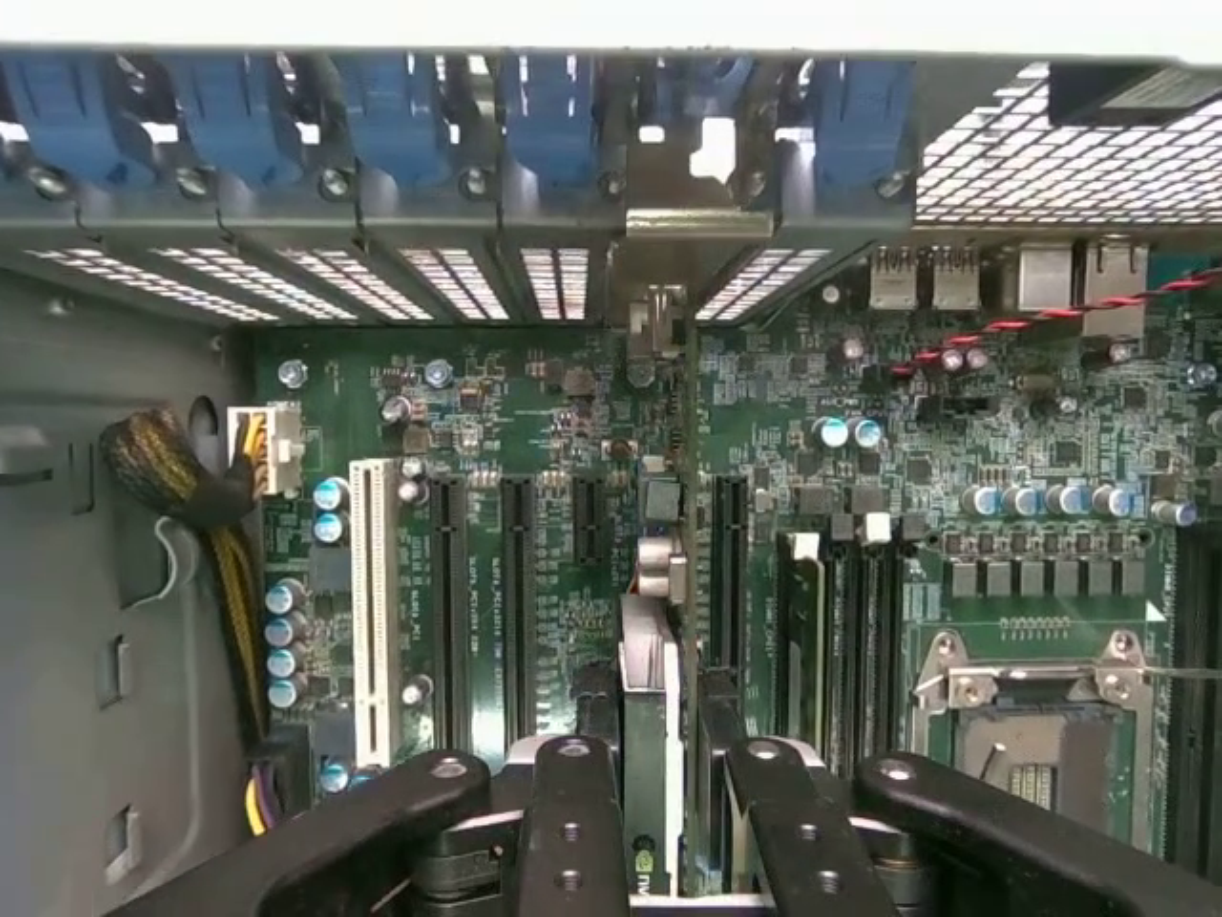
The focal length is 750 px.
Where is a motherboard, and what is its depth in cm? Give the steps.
Position in the image: (936, 554)
Edges: (264, 546), (1175, 571)
Span in the image = sqrt((1175 - 264)^2 + (571 - 546)^2) = 911 px
True span ≈ 27.4 cm
Distance from the camera = focal length * true span / span in the image = 750 * 27.4 / 911 = 22.6 cm
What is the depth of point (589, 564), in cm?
21.4
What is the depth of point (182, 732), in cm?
18.7
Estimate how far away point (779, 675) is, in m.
0.22
